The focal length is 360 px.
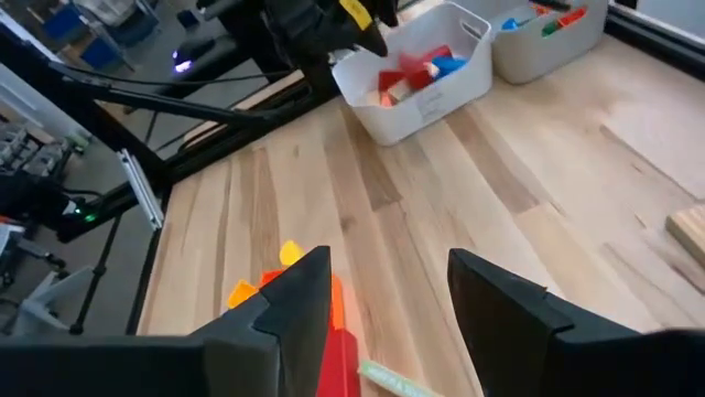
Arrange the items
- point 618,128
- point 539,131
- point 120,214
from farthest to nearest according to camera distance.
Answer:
point 120,214, point 539,131, point 618,128

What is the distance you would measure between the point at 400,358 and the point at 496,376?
0.847ft

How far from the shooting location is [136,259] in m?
0.586

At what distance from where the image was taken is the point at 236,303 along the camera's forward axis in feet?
1.324

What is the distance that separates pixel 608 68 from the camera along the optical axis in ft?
1.351

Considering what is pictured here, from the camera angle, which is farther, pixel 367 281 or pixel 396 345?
pixel 367 281

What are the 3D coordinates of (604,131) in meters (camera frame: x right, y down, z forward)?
(0.253, -0.071, 0.365)

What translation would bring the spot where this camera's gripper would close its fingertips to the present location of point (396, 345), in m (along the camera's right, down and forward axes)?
(0.024, 0.112, 0.214)

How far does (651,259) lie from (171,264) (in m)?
0.581

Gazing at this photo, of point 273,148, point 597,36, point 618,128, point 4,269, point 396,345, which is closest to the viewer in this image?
point 396,345

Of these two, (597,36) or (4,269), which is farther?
(4,269)

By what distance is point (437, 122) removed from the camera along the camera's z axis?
481 mm

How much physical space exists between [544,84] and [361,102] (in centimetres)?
24.9

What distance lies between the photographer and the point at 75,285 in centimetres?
212.6

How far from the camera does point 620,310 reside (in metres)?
0.267

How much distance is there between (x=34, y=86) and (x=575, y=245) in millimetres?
724

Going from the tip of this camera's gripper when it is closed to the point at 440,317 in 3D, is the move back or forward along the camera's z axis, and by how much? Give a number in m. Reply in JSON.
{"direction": "forward", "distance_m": 0.214}

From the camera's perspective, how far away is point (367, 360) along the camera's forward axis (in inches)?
12.87

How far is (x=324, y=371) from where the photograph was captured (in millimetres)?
305

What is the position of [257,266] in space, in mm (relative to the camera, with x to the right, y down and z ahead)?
(-129, 84, 461)

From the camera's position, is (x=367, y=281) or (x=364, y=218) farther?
(x=364, y=218)

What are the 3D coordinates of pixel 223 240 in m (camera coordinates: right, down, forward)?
(-0.197, 0.058, 0.524)

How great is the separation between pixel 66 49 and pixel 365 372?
16.134 ft

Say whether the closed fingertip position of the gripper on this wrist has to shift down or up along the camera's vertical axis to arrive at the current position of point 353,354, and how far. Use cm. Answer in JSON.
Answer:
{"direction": "down", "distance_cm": 12.1}

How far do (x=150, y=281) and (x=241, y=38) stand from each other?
607mm

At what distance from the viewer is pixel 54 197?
2.216 ft

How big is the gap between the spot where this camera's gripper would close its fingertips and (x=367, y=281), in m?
0.276
